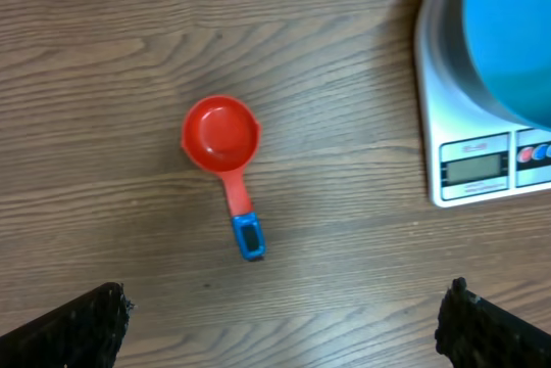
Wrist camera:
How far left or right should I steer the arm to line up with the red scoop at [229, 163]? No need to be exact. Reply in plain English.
Measured left/right from the fingertips, the red scoop at [229, 163] sits 5 centimeters to the left.
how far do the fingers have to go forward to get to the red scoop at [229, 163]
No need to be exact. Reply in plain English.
Ignoring sideways offset, the red scoop at [229, 163] is ahead of the fingertips along the gripper's axis by 20 centimeters.
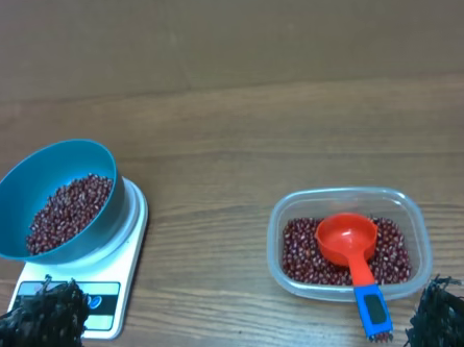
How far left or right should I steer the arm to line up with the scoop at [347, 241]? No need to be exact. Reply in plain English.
Measured left/right from the fingertips, the scoop at [347, 241] sits 11 centimeters to the right.
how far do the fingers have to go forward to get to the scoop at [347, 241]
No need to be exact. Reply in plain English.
Ignoring sideways offset, the scoop at [347, 241] is ahead of the fingertips along the gripper's axis by 26 centimeters.
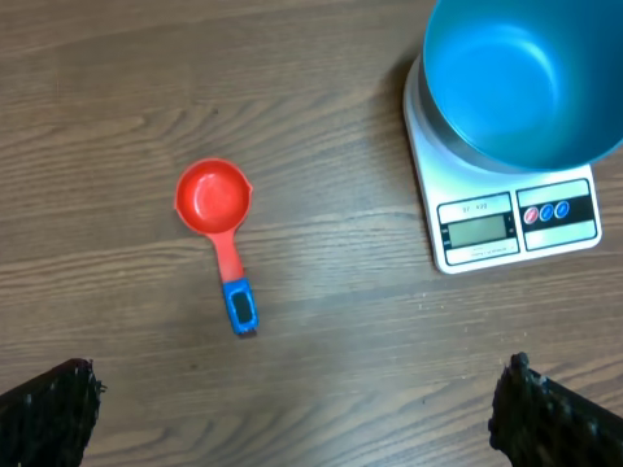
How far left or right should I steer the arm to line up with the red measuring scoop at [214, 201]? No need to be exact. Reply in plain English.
Measured left/right from the fingertips, the red measuring scoop at [214, 201] sits 8 centimeters to the left.
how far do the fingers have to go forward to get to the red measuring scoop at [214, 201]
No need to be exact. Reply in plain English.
Ignoring sideways offset, the red measuring scoop at [214, 201] is ahead of the fingertips along the gripper's axis by 29 centimeters.
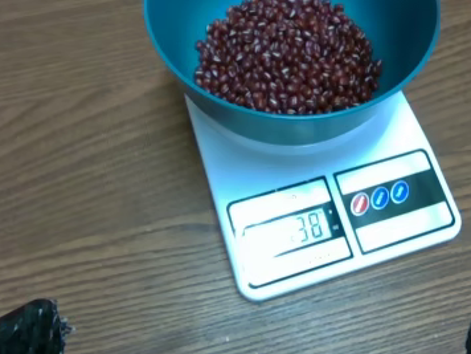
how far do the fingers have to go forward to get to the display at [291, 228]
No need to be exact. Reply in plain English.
Ignoring sideways offset, the display at [291, 228] is ahead of the fingertips along the gripper's axis by 16 centimeters.
